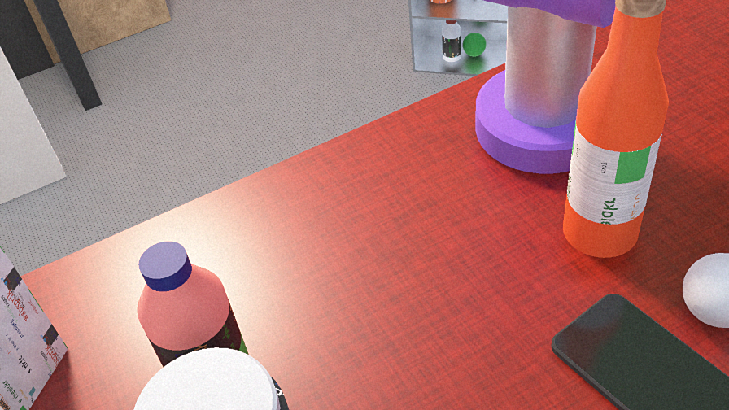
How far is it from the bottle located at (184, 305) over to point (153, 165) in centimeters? ~165.5 cm.
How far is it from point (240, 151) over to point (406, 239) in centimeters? ~147.4 cm.
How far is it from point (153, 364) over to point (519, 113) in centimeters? ~37.0 cm.
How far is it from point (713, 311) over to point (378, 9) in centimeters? ~205.6 cm.
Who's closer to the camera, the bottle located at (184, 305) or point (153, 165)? The bottle located at (184, 305).
